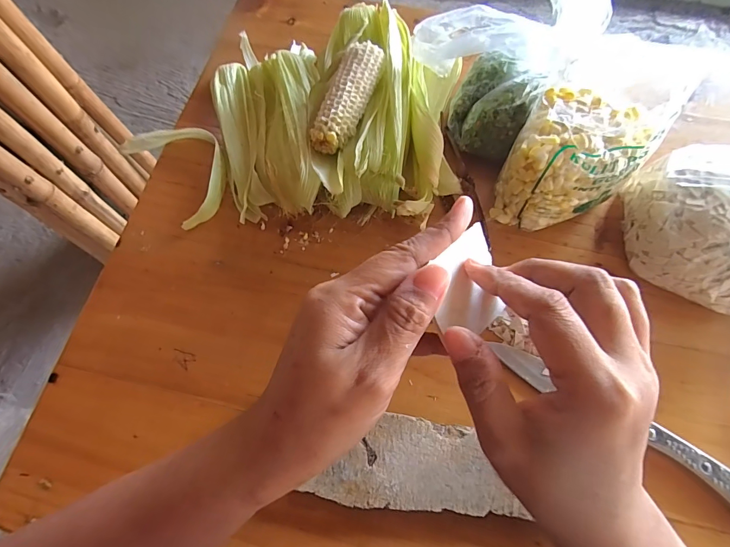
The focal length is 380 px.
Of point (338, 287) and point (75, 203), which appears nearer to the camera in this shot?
point (338, 287)

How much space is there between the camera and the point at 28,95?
645mm

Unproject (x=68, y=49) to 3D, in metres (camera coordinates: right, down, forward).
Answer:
(-1.087, -0.825, 1.406)

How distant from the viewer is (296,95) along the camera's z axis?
0.349 metres

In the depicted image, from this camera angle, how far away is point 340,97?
0.317 meters

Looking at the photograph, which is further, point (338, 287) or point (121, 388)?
point (121, 388)

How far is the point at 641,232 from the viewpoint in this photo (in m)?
0.315

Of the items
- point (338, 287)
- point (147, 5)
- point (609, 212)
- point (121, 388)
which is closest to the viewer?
point (338, 287)

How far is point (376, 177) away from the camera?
0.317 meters

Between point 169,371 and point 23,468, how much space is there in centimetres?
11.8

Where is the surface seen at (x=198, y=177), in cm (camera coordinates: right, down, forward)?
(-16.0, -9.2, 36.9)

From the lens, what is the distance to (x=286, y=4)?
45.3cm

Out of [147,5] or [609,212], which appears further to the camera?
[147,5]

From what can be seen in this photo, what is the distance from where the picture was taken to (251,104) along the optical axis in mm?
384

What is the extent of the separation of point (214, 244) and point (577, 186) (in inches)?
11.84

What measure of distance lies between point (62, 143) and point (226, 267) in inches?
25.84

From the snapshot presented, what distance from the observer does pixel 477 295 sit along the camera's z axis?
0.664ft

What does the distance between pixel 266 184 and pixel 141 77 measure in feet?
4.740

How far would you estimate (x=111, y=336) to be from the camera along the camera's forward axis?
1.023ft

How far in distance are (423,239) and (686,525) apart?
286 millimetres

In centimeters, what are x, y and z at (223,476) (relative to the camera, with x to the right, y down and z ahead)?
(-6.4, 9.2, 17.4)

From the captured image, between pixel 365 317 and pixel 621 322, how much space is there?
0.111 meters

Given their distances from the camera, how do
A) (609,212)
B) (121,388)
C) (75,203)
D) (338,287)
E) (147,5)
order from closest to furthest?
(338,287) < (121,388) < (609,212) < (75,203) < (147,5)
